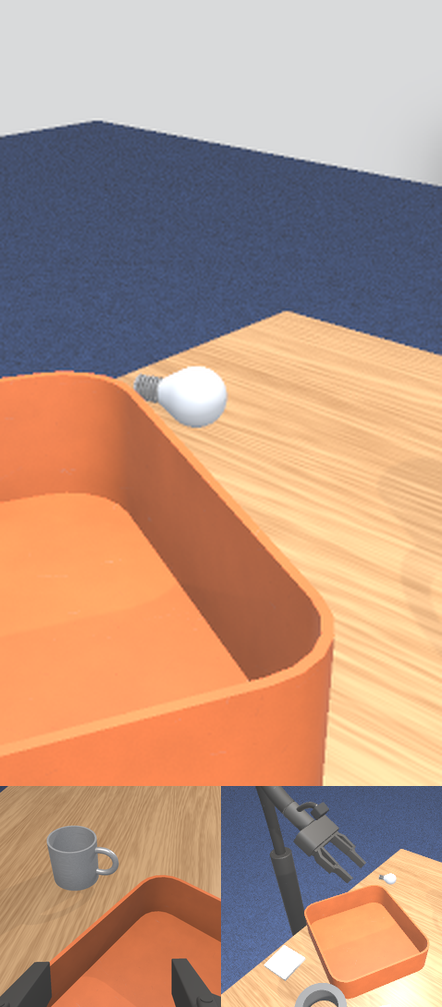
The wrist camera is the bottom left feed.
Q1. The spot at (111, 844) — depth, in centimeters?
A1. approx. 55.9 cm

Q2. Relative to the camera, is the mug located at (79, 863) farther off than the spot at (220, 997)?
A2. yes

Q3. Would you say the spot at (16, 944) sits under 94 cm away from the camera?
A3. yes

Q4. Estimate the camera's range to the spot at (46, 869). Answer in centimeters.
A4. approx. 50.6 cm

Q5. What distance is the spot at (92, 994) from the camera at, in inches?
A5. approx. 13.2 in

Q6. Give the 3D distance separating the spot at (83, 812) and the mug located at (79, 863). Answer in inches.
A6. approx. 10.3 in

